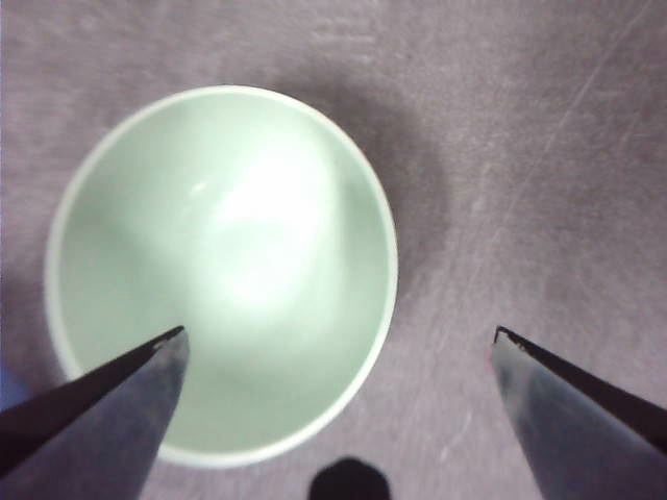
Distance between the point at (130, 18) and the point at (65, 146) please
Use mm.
It comes to 77 millimetres.
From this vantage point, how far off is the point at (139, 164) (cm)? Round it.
Around 20 centimetres.
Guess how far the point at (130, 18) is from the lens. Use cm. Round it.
Maybe 25 centimetres.
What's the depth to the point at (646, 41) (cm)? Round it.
Close to 20 centimetres.
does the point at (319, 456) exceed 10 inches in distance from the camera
no
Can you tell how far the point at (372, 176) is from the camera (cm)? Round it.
It's about 16 centimetres away.
